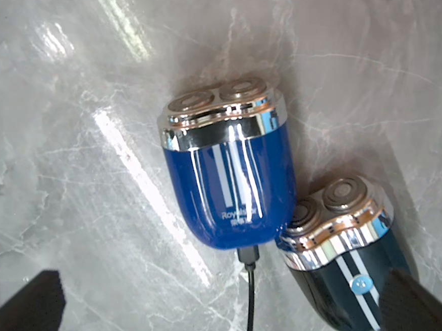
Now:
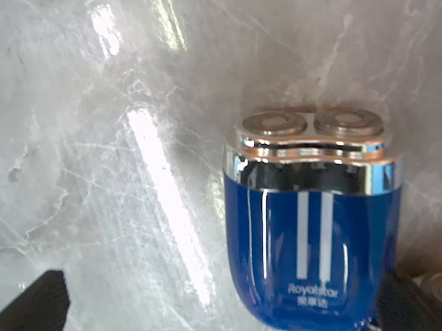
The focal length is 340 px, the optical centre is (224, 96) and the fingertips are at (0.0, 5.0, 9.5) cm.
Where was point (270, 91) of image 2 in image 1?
[189, 77]
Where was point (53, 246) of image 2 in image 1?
[45, 239]
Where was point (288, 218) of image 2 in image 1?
[210, 165]
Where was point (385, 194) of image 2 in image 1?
[273, 131]
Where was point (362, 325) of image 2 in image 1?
[281, 230]
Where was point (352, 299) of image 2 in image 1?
[268, 212]
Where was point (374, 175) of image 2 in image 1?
[263, 120]
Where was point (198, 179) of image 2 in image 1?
[149, 157]
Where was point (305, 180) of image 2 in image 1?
[216, 136]
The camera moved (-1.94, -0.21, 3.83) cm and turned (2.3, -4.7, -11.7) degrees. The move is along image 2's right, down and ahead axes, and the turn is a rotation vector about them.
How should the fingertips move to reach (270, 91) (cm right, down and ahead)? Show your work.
In image 1: (189, 77)
Lens distortion: small
Corrected for the turn = (189, 77) rotated by (-2.3, 4.7, 11.7) degrees = (220, 87)
Parallax in x = 220 - 270 = -50 px
Pixels from centre = 220 - 224 = -4 px
Depth = (focal length * move right - pixels from centre * move ahead) / parallax = (340 * (-1.94) - (-4) * 3.83) / (-50) = (-659.6 - (-15.32)) / (-50) = -644.28 / (-50) = 12.9 cm
Right of the camera = (x - centre x) * depth / focal length = (270 - 224) * 12.9 / 340 = 1.7 cm
Down from the camera = (y - centre y) * depth / focal length = (91 - 96) * 12.9 / 340 = -0.2 cm
Offset = (right, down, depth) - fingertips = (1.7, -0.2, 12.9) - (0.0, 5.0, 9.5) = (1.7, -5.2, 3.4) cm
Between the fingers? no
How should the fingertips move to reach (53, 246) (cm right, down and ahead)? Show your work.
In image 1: (45, 239)
Lens distortion: small
Corrected for the turn = (45, 239) rotated by (-2.3, 4.7, 11.7) degrees = (51, 213)
Parallax in y = 213 - 246 = -33 px
Pixels from centre = 213 - 96 = 117 px
Depth = (focal length * move down - pixels from centre * move ahead) / parallax = (340 * (-0.21) - 117 * 3.83) / (-33) = (-71.4 - 448.11) / (-33) = -519.51 / (-33) = 15.7 cm
Right of the camera ≈ -7.9 cm
Down from the camera ≈ 6.5 cm
Offset = (right, down, depth) - fingertips = (-7.9, 6.5, 15.7) - (0.0, 5.0, 9.5) = (-7.9, 1.5, 6.2) cm
Between the fingers? no
